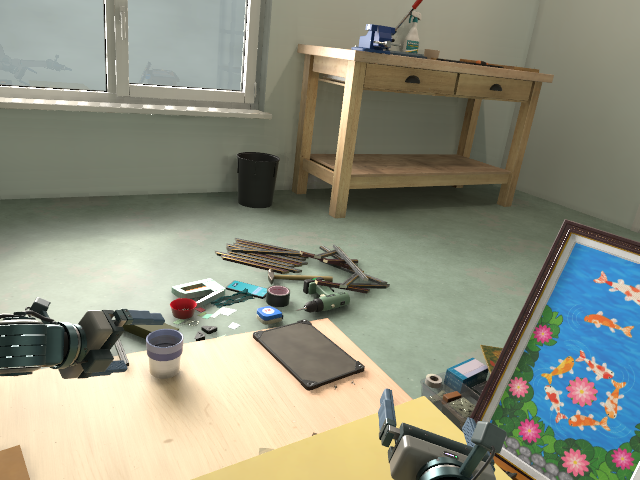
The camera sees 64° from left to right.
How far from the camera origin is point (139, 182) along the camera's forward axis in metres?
2.840

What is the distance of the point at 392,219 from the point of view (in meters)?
2.969

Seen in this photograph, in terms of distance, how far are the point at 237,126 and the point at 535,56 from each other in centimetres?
236.8

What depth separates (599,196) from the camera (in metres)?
3.518

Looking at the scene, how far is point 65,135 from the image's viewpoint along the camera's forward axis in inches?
101.51

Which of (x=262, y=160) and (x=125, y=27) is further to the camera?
(x=262, y=160)

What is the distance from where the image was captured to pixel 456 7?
3.451 metres

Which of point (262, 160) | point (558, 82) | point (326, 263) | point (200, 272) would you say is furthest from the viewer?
point (558, 82)

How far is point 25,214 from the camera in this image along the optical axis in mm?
2389

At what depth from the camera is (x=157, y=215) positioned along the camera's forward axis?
8.467ft

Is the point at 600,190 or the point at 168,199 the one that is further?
the point at 600,190

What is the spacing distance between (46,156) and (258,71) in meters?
1.241

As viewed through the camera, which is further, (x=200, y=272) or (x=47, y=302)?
(x=200, y=272)

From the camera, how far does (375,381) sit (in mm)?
1464

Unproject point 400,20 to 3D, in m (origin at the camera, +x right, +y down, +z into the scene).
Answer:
(0.511, -1.392, 3.278)

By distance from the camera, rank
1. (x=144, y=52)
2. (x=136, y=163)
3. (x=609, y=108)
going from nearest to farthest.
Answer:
(x=136, y=163)
(x=609, y=108)
(x=144, y=52)

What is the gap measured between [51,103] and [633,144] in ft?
11.103

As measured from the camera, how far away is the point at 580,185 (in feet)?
11.912

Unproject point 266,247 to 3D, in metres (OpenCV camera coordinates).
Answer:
(-0.240, 0.034, 2.316)

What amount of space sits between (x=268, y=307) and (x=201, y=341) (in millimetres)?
279

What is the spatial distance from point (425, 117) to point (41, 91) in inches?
94.32

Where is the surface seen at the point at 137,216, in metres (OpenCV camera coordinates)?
(-0.895, -0.115, 2.534)

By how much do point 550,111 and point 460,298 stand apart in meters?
2.368
